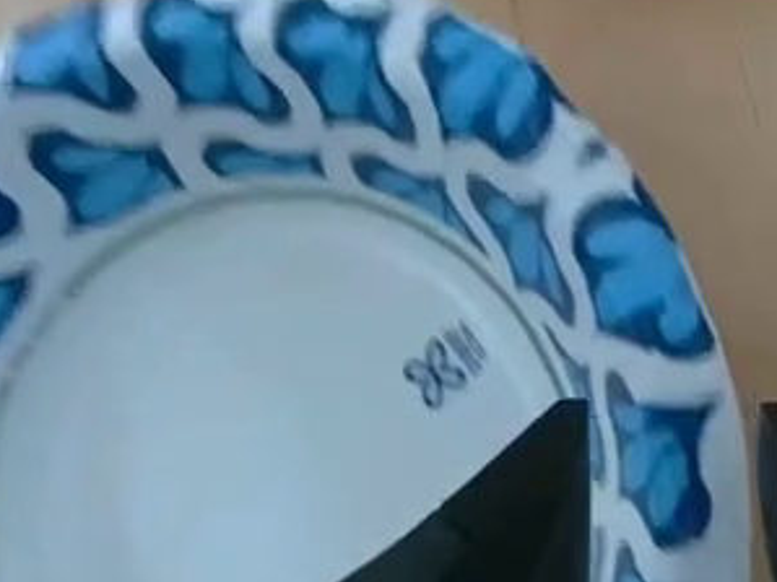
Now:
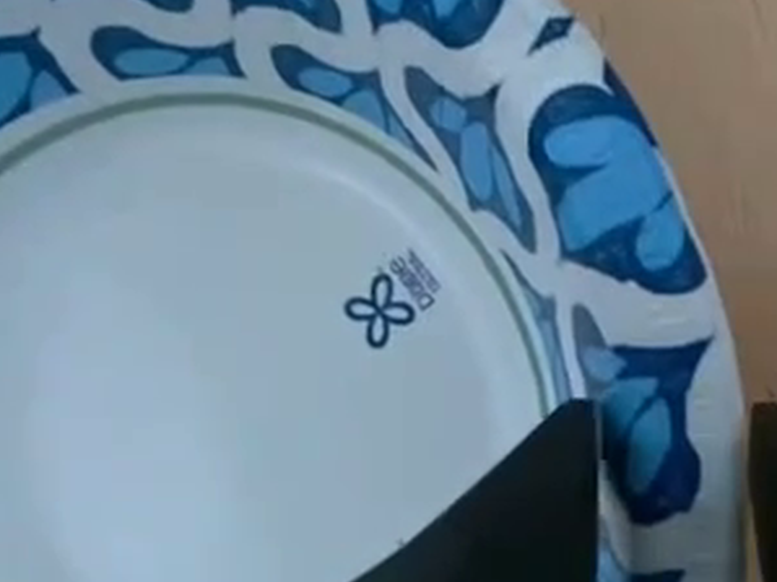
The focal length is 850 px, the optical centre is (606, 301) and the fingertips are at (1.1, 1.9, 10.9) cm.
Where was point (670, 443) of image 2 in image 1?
[686, 483]
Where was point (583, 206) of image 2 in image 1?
[615, 290]
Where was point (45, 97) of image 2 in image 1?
[158, 193]
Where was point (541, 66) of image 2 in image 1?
[582, 179]
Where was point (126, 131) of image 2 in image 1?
[223, 219]
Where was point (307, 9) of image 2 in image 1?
[389, 128]
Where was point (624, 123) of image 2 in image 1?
[650, 224]
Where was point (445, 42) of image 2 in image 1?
[504, 158]
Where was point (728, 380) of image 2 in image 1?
[734, 432]
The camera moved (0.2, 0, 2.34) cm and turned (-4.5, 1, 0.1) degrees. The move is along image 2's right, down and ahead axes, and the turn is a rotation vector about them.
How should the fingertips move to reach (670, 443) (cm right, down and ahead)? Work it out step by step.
In image 1: (686, 483)
Lens distortion: small
With the camera's turn undone = (686, 483) rotated by (4.5, -1, -0.1) degrees = (670, 414)
Disparity in y = 414 − 443 = -29 px
Pixels from centre = 414 − 301 = 113 px
Depth = (focal length × move down − pixels from centre × move ahead) ÷ disparity = (850 × 0 − 113 × 2.34) ÷ (-29) = (0 − 264.42) ÷ (-29) = -264.42 ÷ (-29) = 9.1 cm
Right of the camera = (x − centre x) × depth ÷ focal length = (670 − 606) × 9.1 ÷ 850 = 0.7 cm
Down from the camera = (y − centre y) × depth ÷ focal length = (443 − 301) × 9.1 ÷ 850 = 1.5 cm
From the fingertips = (right, down, depth) − fingertips = (0.7, 1.5, 9.1) − (1.1, 1.9, 10.9) = (-0.4, -0.4, -1.8) cm
Between the fingers? yes
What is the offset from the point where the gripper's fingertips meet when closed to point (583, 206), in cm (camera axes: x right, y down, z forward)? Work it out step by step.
In image 1: (615, 290)
Lens distortion: small
With the camera's turn undone = (615, 290) rotated by (4.5, -1, -0.1) degrees = (600, 223)
Disparity in x = 600 − 583 = 17 px
Pixels from centre = 600 − 606 = -6 px
Depth = (focal length × move right − pixels from centre × move ahead) ÷ disparity = (850 × 0.2 − (-6) × 2.34) ÷ 17 = (170 − (-14.04)) ÷ 17 = 184.04 ÷ 17 = 10.8 cm
Right of the camera = (x − centre x) × depth ÷ focal length = (583 − 606) × 10.8 ÷ 850 = -0.3 cm
Down from the camera = (y − centre y) × depth ÷ focal length = (206 − 301) × 10.8 ÷ 850 = -1.2 cm
From the fingertips = (right, down, depth) − fingertips = (-0.3, -1.2, 10.8) − (1.1, 1.9, 10.9) = (-1.4, -3.1, -0.1) cm
Between the fingers? no
